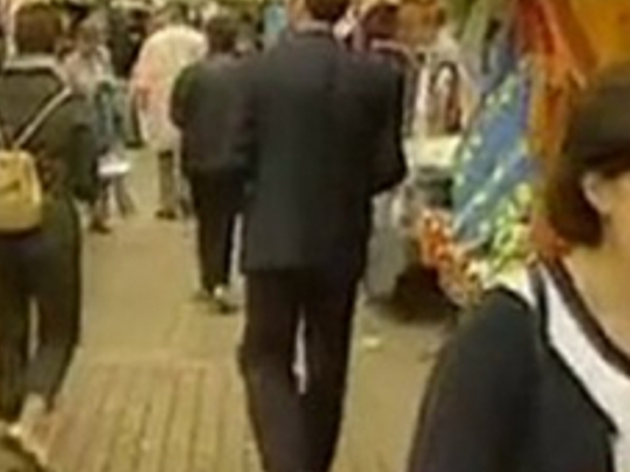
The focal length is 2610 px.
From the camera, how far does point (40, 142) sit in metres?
9.07

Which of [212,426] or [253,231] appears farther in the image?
[212,426]

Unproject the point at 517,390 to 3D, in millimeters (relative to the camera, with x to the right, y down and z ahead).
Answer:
(216, 165, 2806)

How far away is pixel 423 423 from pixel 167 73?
55.4 ft

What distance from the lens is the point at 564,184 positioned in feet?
9.35

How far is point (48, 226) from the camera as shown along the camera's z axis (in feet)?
29.6

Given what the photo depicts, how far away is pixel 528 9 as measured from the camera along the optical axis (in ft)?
24.3

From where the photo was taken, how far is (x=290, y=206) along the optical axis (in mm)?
8130

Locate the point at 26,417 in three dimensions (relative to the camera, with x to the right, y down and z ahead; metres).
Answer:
(-1.01, 0.64, 9.09)

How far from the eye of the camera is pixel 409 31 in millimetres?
15707

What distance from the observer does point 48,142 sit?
9.08 metres

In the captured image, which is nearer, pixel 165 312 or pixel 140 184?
pixel 165 312

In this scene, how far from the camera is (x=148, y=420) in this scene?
10509 mm

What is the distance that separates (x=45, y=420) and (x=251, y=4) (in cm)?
1793

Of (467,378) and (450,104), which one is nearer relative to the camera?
(467,378)

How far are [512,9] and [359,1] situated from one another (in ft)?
26.2

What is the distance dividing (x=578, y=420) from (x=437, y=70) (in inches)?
449

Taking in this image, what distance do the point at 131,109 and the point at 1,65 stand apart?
14.9m

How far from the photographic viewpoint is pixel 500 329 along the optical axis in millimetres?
2814

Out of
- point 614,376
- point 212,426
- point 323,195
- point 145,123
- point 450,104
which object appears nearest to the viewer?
point 614,376

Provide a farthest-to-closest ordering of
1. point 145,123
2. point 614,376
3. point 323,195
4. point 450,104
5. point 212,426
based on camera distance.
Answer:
point 145,123, point 450,104, point 212,426, point 323,195, point 614,376

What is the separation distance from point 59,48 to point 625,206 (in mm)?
7494

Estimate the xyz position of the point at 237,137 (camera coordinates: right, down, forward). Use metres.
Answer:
(-0.25, -0.32, 8.36)
